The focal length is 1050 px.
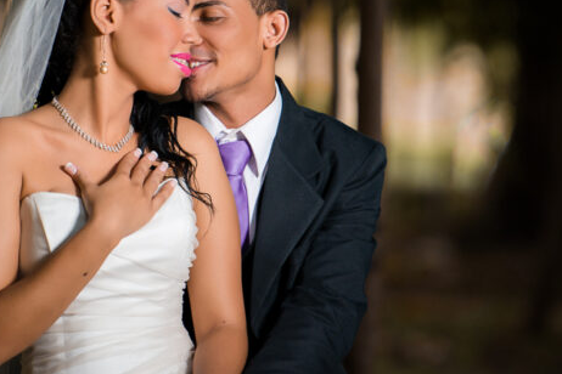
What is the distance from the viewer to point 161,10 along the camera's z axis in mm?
2716

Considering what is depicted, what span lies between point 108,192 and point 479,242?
14286 millimetres

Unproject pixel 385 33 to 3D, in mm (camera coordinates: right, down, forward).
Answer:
(570, -844, 5755)

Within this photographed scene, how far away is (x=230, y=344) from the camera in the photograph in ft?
9.29

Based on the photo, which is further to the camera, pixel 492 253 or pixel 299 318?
pixel 492 253

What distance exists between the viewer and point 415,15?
51.3ft

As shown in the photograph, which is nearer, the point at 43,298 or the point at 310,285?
the point at 43,298

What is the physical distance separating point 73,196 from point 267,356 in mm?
688

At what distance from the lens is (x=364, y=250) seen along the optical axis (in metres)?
3.19

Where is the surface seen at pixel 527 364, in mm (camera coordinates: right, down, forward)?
(2152, 1554, 9518)

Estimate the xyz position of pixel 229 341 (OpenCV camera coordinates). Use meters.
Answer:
(-0.14, 0.41, 2.84)

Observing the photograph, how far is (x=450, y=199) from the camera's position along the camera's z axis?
2100cm

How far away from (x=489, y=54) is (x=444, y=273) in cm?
463

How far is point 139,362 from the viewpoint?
2754mm

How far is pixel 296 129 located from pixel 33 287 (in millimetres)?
1089

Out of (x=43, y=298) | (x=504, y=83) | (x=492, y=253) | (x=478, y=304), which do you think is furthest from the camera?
(x=504, y=83)

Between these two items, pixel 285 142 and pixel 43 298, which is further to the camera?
pixel 285 142

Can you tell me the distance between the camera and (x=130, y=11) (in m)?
2.71

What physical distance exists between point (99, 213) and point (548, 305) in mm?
8627

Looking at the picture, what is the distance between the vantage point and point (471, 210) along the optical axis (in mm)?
20107

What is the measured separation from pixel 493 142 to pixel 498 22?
2.03 metres

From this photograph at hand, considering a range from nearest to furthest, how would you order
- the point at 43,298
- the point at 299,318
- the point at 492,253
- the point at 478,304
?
the point at 43,298 < the point at 299,318 < the point at 478,304 < the point at 492,253

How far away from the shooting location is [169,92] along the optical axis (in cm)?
279
